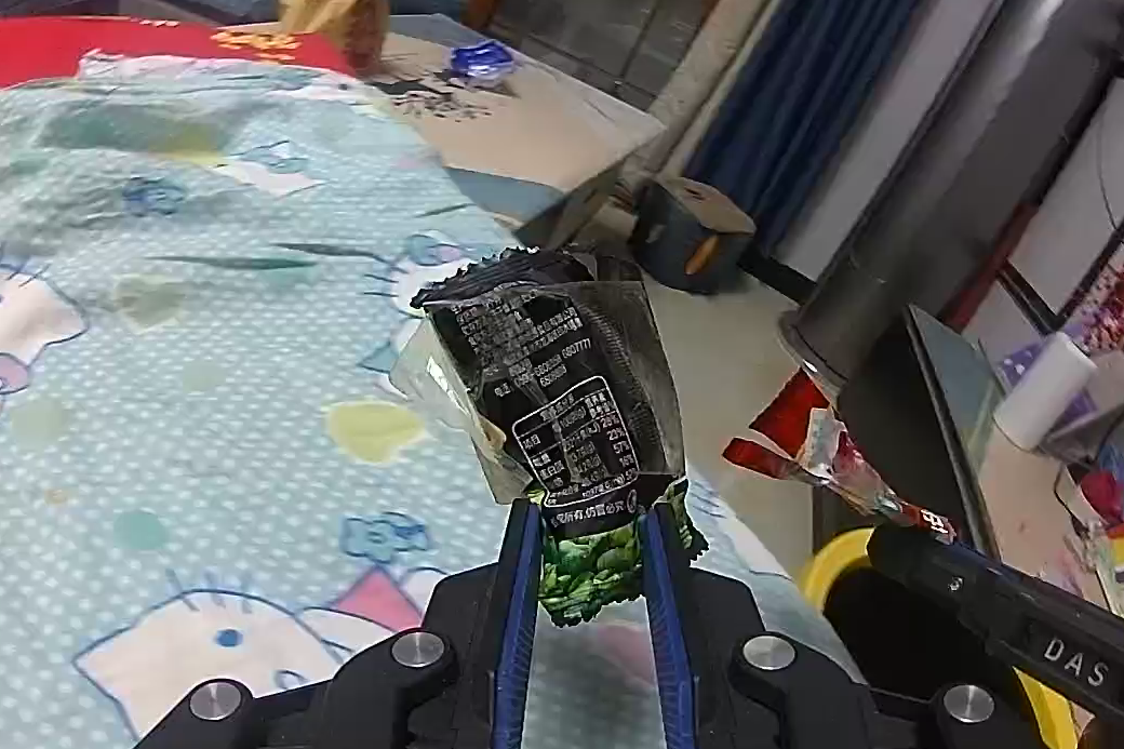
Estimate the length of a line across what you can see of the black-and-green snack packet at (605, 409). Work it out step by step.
Real size ≈ 3.9 cm
Edges: (485, 461), (671, 382)
Apparent size = √((671 - 485)² + (461 - 382)²) = 202 px
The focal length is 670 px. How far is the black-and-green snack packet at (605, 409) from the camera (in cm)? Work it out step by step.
Distance from the camera = focal length × real size / apparent size = 670 × 3.9 / 202 = 12.9 cm
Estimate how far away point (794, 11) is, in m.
1.713
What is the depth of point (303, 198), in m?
0.309
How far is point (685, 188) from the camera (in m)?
1.864
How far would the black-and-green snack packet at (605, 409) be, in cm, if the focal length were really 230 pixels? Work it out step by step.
Distance from the camera = focal length × real size / apparent size = 230 × 3.9 / 202 = 4.4 cm
